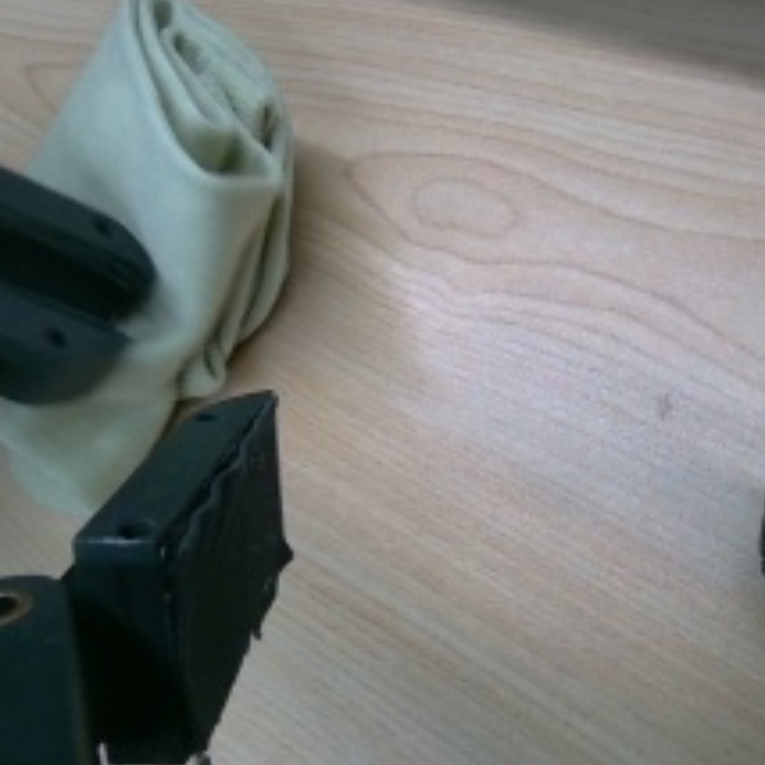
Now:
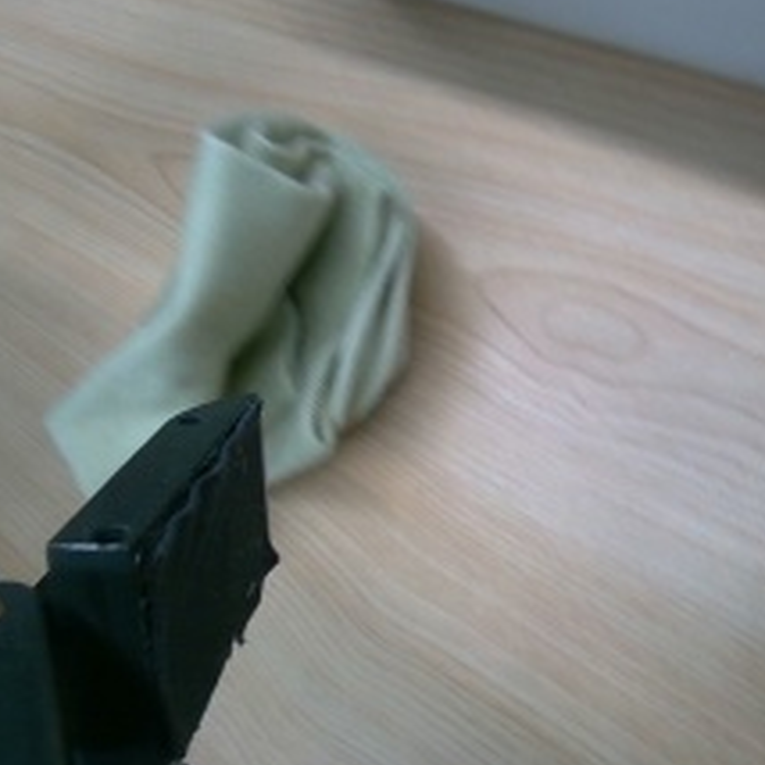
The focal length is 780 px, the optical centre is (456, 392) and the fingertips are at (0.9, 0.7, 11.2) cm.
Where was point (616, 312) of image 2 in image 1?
[489, 188]
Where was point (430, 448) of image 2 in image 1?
[298, 347]
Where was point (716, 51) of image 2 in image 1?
out of view
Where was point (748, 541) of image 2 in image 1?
[622, 417]
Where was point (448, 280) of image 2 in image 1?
[316, 170]
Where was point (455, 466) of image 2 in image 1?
[321, 362]
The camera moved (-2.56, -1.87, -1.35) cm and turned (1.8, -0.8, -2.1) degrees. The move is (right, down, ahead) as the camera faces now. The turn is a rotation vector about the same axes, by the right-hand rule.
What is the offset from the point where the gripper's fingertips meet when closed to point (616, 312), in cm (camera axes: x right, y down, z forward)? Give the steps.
Same point in image 1: (489, 188)
Lens distortion: small
Without the rotation = (489, 188) rotated by (-1.8, 0.8, 2.1) degrees = (507, 215)
Parallax in x = 507 - 616 = -109 px
Pixels from centre = 507 - 456 = 51 px
Depth = (focal length * move right - pixels from centre * move ahead) / parallax = (780 * (-2.56) - 51 * (-1.35)) / (-109) = (-1996.8 - (-68.85)) / (-109) = -1927.95 / (-109) = 17.7 cm
Right of the camera = (x - centre x) * depth / focal length = (616 - 456) * 17.7 / 780 = 3.6 cm
Down from the camera = (y - centre y) * depth / focal length = (312 - 392) * 17.7 / 780 = -1.8 cm
Offset = (right, down, depth) - fingertips = (3.6, -1.8, 17.7) - (0.9, 0.7, 11.2) = (2.7, -2.5, 6.5) cm
Between the fingers? no
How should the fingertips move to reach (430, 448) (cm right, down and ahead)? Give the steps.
Same point in image 1: (298, 347)
Lens distortion: small
Without the rotation = (298, 347) rotated by (-1.8, 0.8, 2.1) degrees = (311, 366)
Parallax in x = 311 - 430 = -119 px
Pixels from centre = 311 - 456 = -145 px
Depth = (focal length * move right - pixels from centre * move ahead) / parallax = (780 * (-2.56) - (-145) * (-1.35)) / (-119) = (-1996.8 - 195.75) / (-119) = -2192.55 / (-119) = 18.4 cm
Right of the camera = (x - centre x) * depth / focal length = (430 - 456) * 18.4 / 780 = -0.6 cm
Down from the camera = (y - centre y) * depth / focal length = (448 - 392) * 18.4 / 780 = 1.3 cm
Offset = (right, down, depth) - fingertips = (-0.6, 1.3, 18.4) - (0.9, 0.7, 11.2) = (-1.5, 0.6, 7.2) cm
Between the fingers? no
